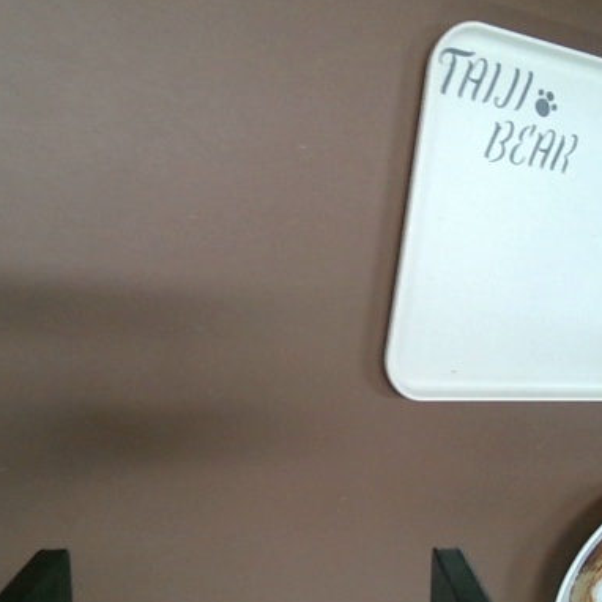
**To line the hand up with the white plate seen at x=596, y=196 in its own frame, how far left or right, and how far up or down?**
Right: 25.1 cm / up: 14.0 cm

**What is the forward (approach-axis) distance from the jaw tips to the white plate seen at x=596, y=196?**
Approx. 33.1 cm

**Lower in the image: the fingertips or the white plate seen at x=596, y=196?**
The fingertips

